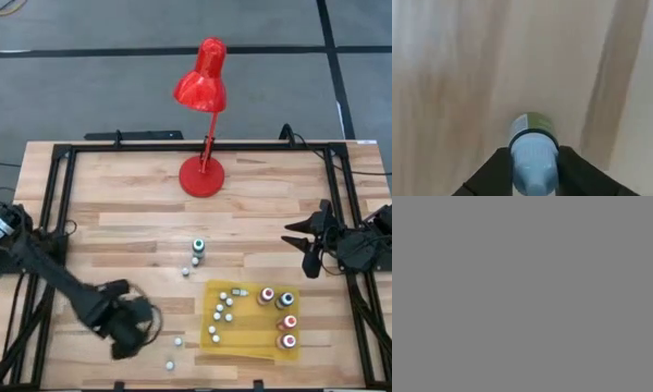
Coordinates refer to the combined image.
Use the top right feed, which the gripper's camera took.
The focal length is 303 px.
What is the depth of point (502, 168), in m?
0.086
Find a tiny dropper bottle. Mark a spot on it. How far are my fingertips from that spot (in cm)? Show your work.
Where the fingertips would meet: pixel (536, 163), depth ≈ 11.0 cm
Tiny dropper bottle: pixel (533, 153), depth ≈ 9.7 cm
Forward = object depth - fingertip depth = 9.7 - 11.0 = -1.3 cm
Right of the fingertips ≈ -0.2 cm
Down from the fingertips ≈ -0.5 cm
Straight-line distance = √(forward² + right² + down²) = √((-1.3)² + (-0.2)² + (-0.5)²) = 1.4 cm
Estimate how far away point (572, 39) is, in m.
0.127
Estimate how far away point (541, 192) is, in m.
0.092
